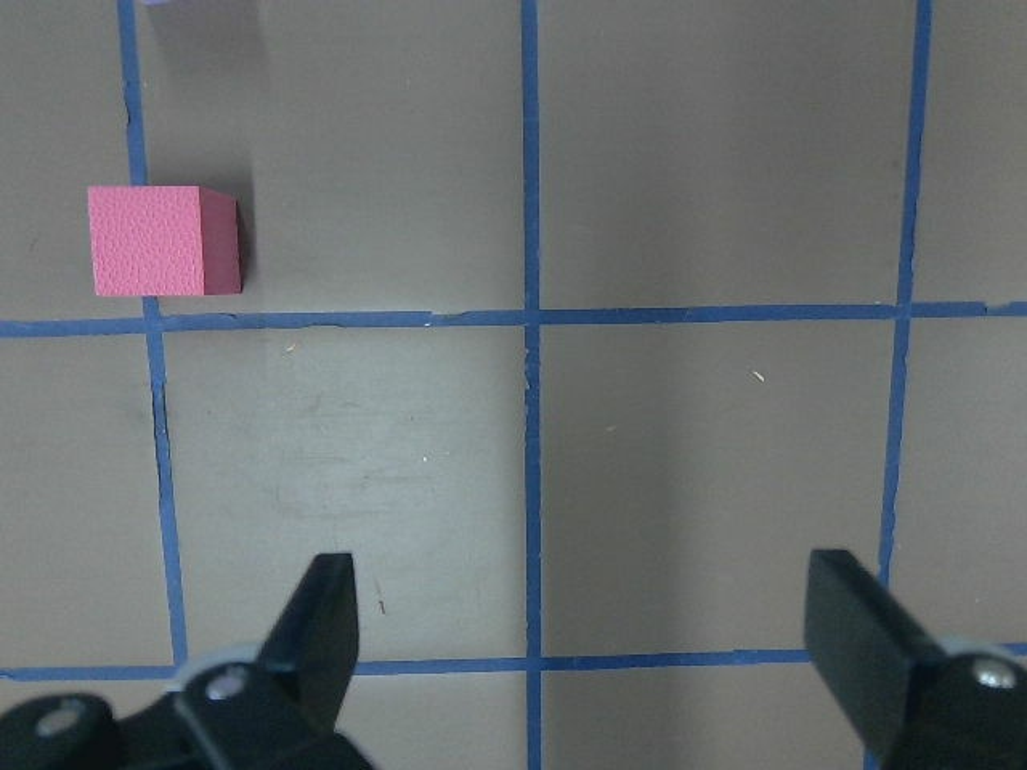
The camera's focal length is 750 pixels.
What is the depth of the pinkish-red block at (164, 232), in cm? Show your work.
Real span ≈ 5.8 cm
Edges: (164, 186), (164, 294)
Span in pixels = 294 − 186 = 108 px
Distance from the camera = focal length × real span ÷ span in pixels = 750 × 5.8 ÷ 108 = 40.3 cm
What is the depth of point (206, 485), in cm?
49.1
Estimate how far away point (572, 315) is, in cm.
48.0
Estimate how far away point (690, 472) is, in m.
0.498
